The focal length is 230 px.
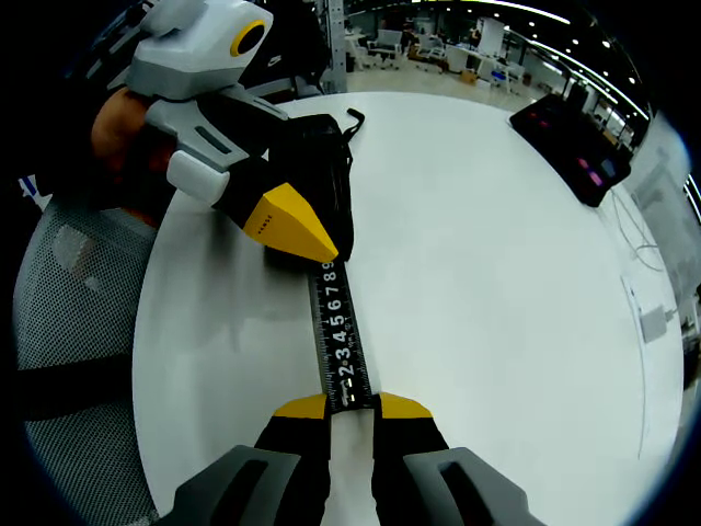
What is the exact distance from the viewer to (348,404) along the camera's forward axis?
0.10 m

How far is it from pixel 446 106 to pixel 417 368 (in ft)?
1.37

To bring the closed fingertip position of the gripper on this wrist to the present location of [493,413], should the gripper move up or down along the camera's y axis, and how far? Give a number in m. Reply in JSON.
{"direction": "down", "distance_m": 0.026}

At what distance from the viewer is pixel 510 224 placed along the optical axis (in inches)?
7.10

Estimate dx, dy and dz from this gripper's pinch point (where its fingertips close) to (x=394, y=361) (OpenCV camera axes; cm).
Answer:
(2.1, -1.2, 0.9)

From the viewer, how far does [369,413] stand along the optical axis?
120 millimetres

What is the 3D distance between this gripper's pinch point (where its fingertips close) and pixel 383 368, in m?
0.02

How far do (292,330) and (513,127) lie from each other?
0.49m

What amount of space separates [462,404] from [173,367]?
0.21 m

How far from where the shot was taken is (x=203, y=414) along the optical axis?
0.383 ft

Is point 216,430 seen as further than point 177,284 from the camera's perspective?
No

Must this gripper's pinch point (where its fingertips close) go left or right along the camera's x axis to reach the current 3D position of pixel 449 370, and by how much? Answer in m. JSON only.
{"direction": "right", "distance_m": 0.056}

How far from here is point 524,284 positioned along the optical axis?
0.15m

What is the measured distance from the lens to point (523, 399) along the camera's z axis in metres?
0.12

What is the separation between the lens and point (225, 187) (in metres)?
0.10

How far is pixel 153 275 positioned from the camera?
6.64 inches

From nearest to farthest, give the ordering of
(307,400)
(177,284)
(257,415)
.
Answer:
(307,400) < (257,415) < (177,284)

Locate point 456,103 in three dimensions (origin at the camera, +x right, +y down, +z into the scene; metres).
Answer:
(0.197, -0.338, 0.318)

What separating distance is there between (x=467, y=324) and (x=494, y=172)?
0.634 feet

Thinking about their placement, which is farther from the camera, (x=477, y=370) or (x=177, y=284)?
(x=177, y=284)

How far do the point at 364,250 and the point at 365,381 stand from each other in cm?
9.5

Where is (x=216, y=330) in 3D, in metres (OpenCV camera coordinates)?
(-0.100, 0.037, 0.145)

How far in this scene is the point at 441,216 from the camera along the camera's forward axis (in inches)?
7.18

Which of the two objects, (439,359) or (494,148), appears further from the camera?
(494,148)

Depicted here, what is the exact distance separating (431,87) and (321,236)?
2612mm

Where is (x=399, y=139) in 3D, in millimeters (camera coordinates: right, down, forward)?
(54, -166, 235)

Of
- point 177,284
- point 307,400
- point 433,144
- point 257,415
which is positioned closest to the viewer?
point 307,400
